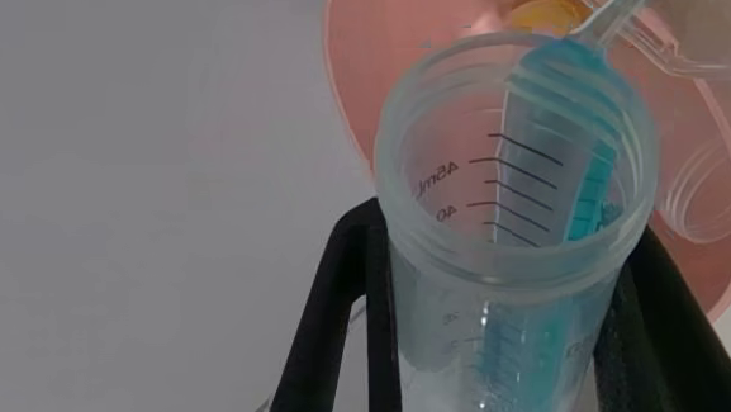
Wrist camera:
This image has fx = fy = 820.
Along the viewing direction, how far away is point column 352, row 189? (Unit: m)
~0.410 meters

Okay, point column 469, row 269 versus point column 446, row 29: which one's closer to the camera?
point column 469, row 269

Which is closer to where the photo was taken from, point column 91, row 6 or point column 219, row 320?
point column 91, row 6

